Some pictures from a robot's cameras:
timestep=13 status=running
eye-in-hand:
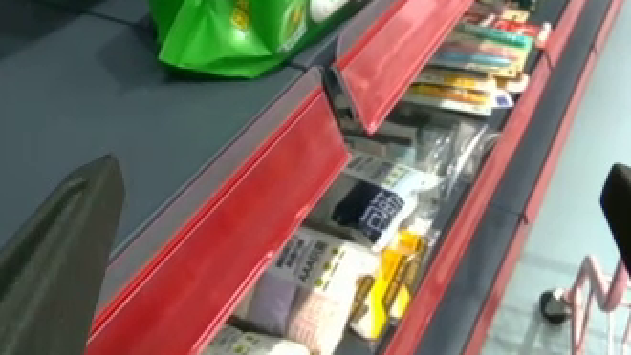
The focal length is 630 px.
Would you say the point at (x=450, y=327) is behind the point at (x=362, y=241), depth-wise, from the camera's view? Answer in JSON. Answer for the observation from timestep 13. {"estimate": true}
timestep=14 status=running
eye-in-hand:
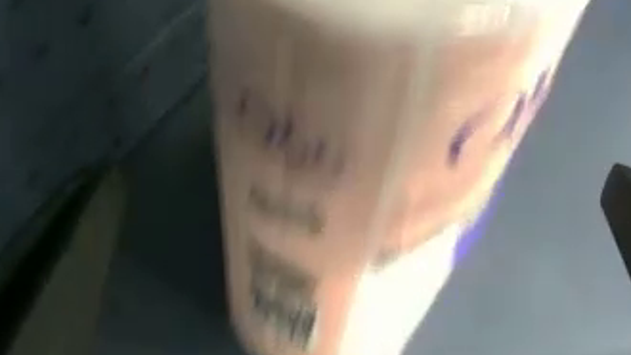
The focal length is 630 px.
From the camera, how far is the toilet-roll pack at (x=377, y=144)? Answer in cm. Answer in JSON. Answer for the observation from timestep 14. {"estimate_cm": 12.2}
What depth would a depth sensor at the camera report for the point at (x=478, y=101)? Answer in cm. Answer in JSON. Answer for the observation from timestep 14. {"estimate_cm": 11.6}
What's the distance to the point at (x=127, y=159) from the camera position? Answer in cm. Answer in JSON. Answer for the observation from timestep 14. {"estimate_cm": 31.1}
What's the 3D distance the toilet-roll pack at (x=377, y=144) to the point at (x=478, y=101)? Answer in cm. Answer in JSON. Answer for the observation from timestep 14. {"estimate_cm": 2.0}
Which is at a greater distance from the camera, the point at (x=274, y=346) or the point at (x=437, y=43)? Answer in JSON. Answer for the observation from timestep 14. {"estimate": "point at (x=274, y=346)"}
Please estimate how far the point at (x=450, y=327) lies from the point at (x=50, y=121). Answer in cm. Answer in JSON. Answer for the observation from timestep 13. {"estimate_cm": 95.9}
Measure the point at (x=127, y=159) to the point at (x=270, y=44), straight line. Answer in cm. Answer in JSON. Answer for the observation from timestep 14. {"estimate_cm": 21.5}
